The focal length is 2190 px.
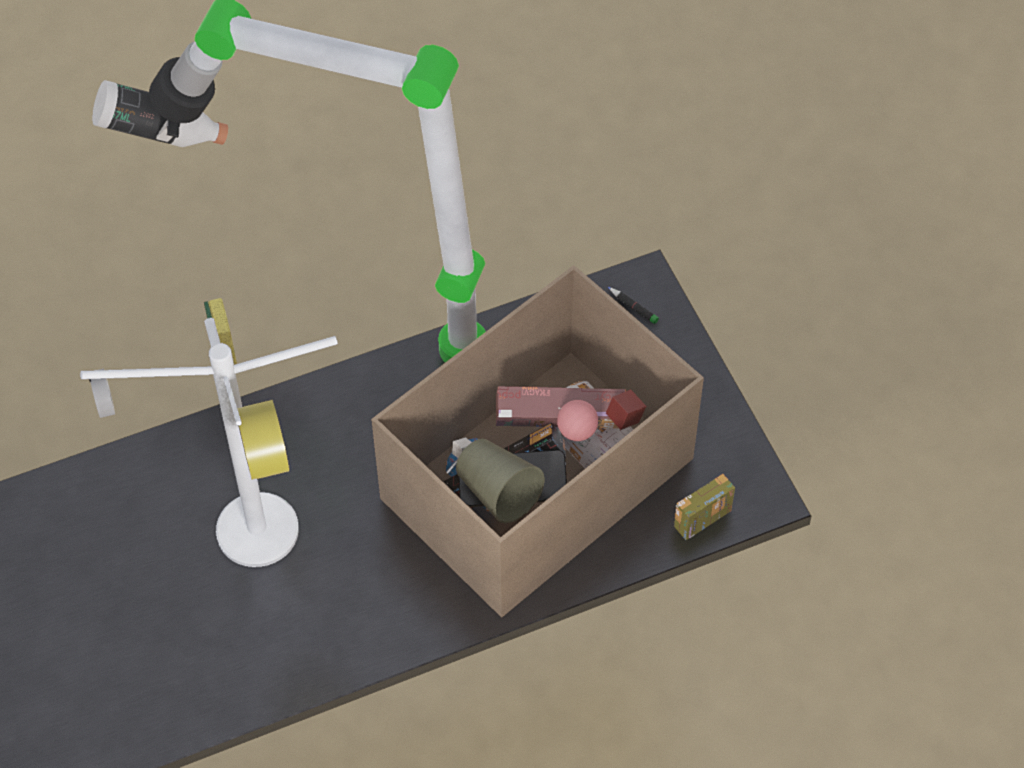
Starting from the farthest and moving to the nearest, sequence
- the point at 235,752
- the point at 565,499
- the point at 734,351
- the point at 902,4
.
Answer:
the point at 902,4 → the point at 734,351 → the point at 235,752 → the point at 565,499

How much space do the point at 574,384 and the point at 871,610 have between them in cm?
99.9

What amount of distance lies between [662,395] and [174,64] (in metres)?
0.828

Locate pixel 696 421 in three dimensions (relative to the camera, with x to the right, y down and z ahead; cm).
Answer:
(26.2, 5.3, 310.8)

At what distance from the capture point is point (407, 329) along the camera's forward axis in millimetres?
4207

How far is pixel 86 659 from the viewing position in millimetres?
3031

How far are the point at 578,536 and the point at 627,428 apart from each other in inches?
6.95

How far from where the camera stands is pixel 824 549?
394.8 centimetres

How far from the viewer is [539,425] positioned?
10.123 feet

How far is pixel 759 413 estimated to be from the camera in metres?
4.103

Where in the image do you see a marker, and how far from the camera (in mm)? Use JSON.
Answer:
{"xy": [635, 306], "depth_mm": 3331}

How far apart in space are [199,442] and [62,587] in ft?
0.971

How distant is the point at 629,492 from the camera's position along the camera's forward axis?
310.2 cm

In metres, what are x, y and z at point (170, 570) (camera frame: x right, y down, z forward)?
(-0.485, 0.265, 3.105)

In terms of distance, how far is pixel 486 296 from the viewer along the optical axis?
13.937ft

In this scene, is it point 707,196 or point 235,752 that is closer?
point 235,752

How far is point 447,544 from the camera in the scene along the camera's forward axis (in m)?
3.054

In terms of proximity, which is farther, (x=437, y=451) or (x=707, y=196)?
(x=707, y=196)
